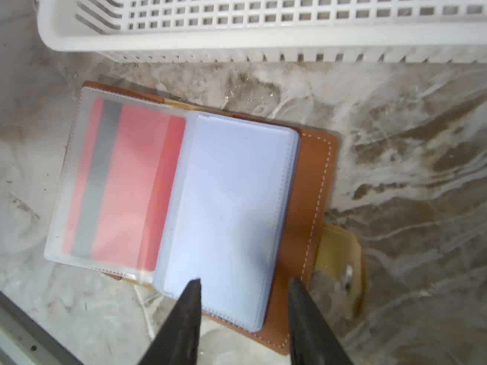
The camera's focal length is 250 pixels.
Q: Estimate the sideways and vertical offset of the tan leather card holder near (313, 180) from the gripper's line of sight.
A: Move 3.6 cm to the right and 1.9 cm up.
Q: distance from fingertips to the white slotted basket near (241, 41)?
A: It measures 9.3 cm.
Q: How far ahead of the fingertips, in the direction they point, is the tan leather card holder near (313, 180)?
A: Close to 4.3 cm.
